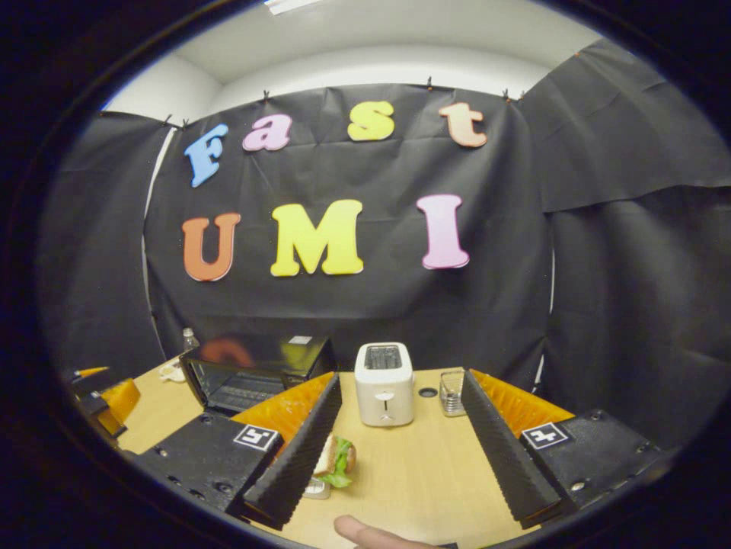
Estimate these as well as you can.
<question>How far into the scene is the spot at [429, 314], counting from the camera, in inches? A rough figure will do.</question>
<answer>34 in</answer>
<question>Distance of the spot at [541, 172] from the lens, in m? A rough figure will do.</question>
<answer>0.76 m</answer>
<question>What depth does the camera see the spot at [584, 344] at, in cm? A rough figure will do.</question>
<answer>55 cm</answer>
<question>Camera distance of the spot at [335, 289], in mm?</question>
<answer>896 mm</answer>
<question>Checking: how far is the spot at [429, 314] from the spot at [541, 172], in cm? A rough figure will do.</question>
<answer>85 cm</answer>
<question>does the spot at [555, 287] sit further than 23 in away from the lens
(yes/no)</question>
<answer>yes</answer>
